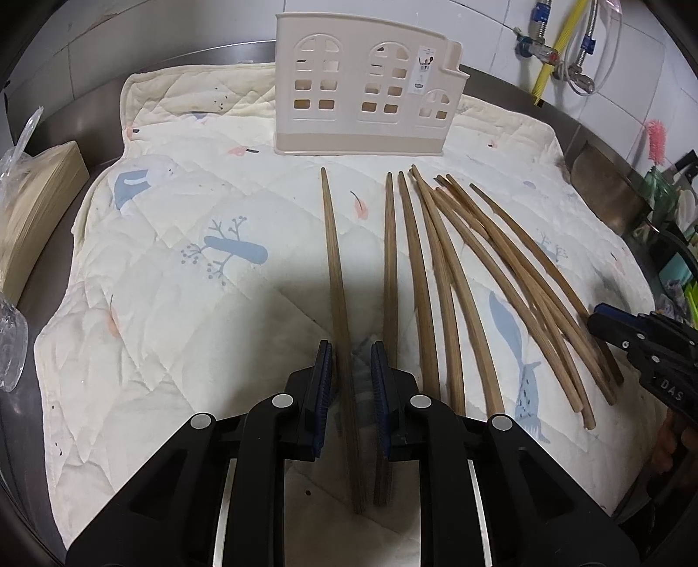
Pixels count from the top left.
Prompt: Can you tell me whether the cream utensil holder near column 364, row 99 or the quilted mat near column 174, row 261 is closer to the camera?
Response: The quilted mat is nearer the lens.

Prompt: Is it the case that the spot at pixel column 294, row 297 lies farther from the camera than the spot at pixel column 373, row 177?
Response: Nope.

Prompt: From where this photo was taken, how far away is the spot at pixel column 302, row 111, in centimetres?
Response: Approximately 20 cm.

Prompt: I wonder if the outermost chopstick near column 337, row 314 is further away from the camera than the spot at pixel column 156, row 99.
Response: Nope.

Prompt: What distance is the spot at pixel column 306, row 58 from the camera at, in centimetres?
Response: Approximately 16 cm.

